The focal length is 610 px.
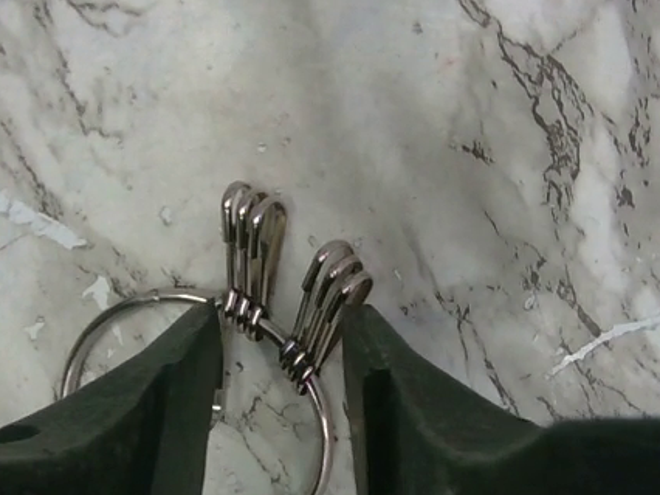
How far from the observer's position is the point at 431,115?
0.486 feet

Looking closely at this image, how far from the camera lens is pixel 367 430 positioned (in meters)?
0.102

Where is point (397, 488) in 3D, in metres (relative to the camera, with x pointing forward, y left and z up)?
(0.075, -0.008, -0.029)

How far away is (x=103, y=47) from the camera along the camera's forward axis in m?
0.157

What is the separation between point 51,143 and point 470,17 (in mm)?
115

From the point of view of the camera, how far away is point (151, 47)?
0.155 meters

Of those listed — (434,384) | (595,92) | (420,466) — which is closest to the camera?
(420,466)

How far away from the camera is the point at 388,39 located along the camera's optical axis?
0.478 feet

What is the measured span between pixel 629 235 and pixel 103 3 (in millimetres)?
144

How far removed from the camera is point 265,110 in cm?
15.4

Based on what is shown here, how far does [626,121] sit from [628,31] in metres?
0.020

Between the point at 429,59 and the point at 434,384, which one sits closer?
the point at 434,384

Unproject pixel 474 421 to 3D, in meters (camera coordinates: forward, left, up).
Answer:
(0.078, -0.018, -0.022)

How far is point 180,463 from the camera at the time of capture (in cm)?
10.0

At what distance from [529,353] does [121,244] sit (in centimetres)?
11.3

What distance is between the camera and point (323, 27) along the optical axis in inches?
5.80

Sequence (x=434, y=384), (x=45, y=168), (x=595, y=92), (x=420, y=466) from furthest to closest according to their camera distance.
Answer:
(x=45, y=168)
(x=595, y=92)
(x=434, y=384)
(x=420, y=466)

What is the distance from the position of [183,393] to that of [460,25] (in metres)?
0.102

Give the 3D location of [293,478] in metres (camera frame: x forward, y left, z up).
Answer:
(0.177, 0.011, -0.067)

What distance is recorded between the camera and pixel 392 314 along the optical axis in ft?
0.528

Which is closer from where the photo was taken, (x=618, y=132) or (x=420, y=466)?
(x=420, y=466)

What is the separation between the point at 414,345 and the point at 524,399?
0.032 m

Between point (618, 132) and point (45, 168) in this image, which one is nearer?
point (618, 132)
